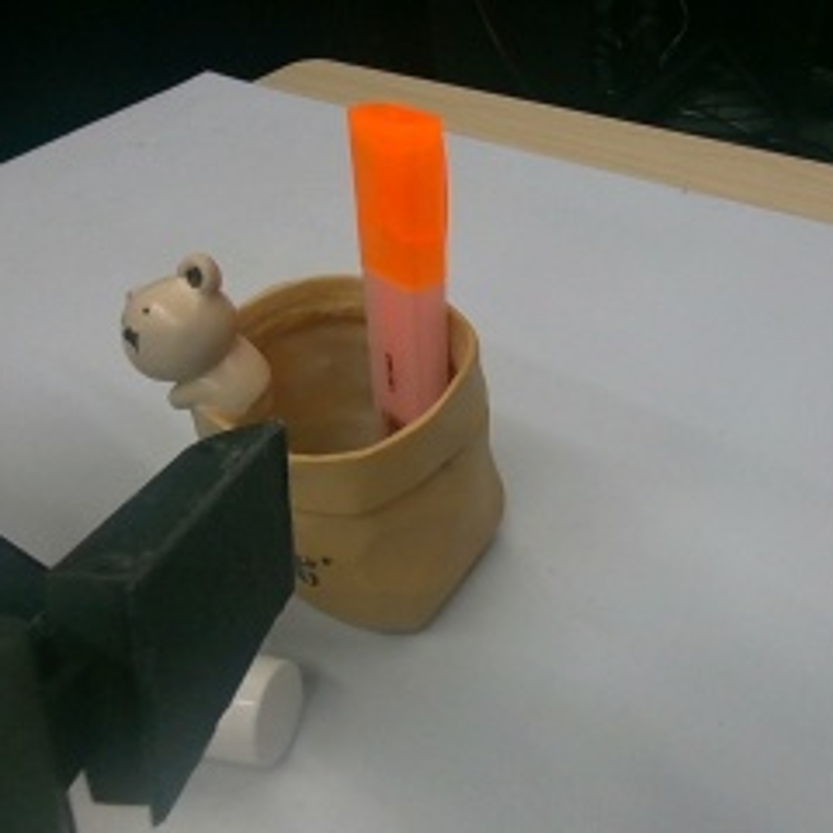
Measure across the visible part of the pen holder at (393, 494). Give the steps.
Actual span ~ 9.8 cm
Opposite edges: (277, 288), (461, 582)
Apparent span = sqrt((461 - 277)**2 + (582 - 288)**2) = 347 px
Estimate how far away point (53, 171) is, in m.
0.46
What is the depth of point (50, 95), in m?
1.06
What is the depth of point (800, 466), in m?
0.25
